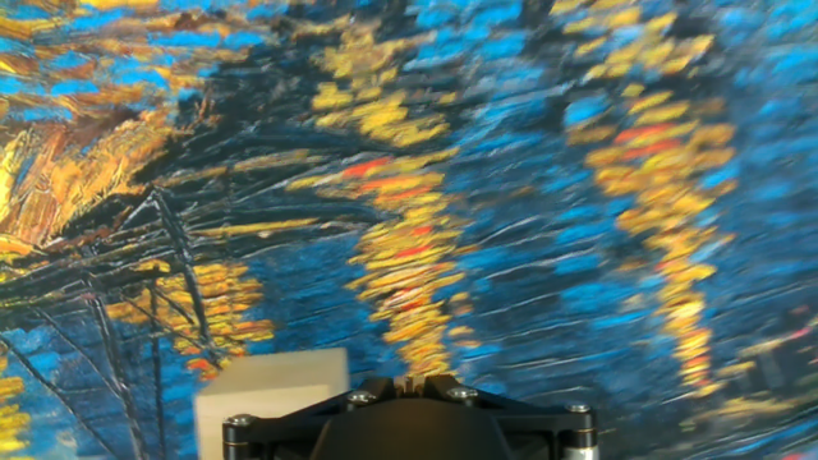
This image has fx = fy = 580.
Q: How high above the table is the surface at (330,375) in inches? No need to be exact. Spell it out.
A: two inches
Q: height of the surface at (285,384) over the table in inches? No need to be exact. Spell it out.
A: two inches
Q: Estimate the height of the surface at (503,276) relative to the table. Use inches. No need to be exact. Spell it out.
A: zero inches
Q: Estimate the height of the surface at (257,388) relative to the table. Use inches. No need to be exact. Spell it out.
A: two inches
